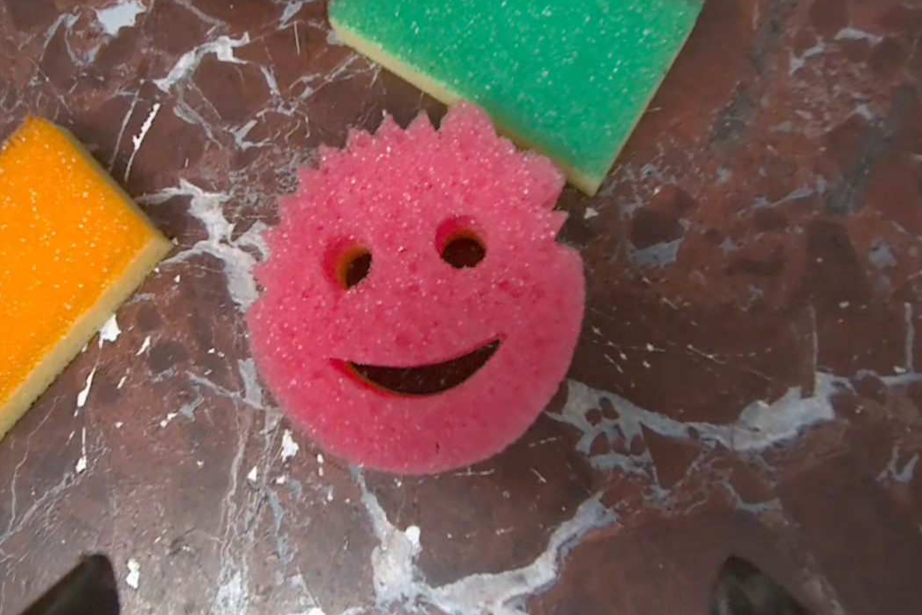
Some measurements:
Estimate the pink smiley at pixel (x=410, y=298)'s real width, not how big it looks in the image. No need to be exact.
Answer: 4 inches
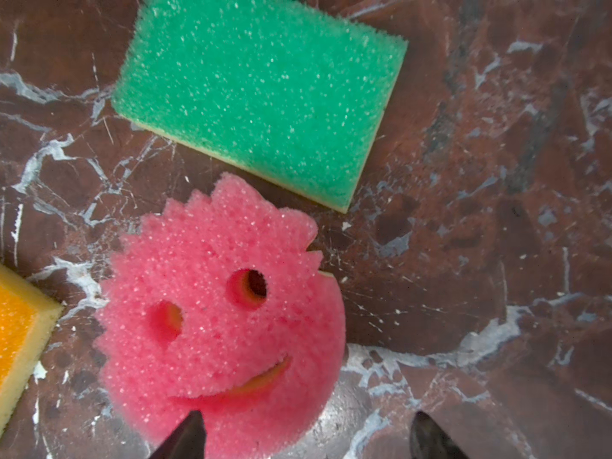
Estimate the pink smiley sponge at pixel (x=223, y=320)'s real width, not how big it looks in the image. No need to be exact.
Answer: 4 inches
